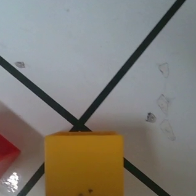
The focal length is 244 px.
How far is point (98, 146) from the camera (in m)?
0.099
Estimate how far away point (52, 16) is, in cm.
12.9
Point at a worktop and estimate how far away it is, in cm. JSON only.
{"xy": [77, 30], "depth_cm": 12.8}
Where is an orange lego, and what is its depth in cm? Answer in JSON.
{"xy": [83, 181], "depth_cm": 9.9}
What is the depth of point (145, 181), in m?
0.127
